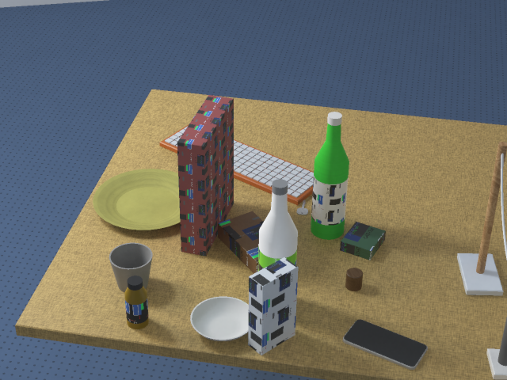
| Distance (the bottle at (136, 303), the cylinder at (354, 279)) | 0.46 meters. |
| Distance (the box at (206, 174), the spot at pixel (129, 270)) | 0.25 meters. |
| Distance (the spot at pixel (275, 195), the spot at pixel (176, 176)) | 0.58 meters. |
| Distance (the spot at pixel (312, 134), the spot at pixel (122, 218)) | 0.60 meters. |
| Distance (the spot at pixel (328, 135), the spot at pixel (432, 28)) | 3.04 meters. |
| farther of the bottle at (136, 303) and the spot at pixel (432, 28) | The spot at pixel (432, 28). |
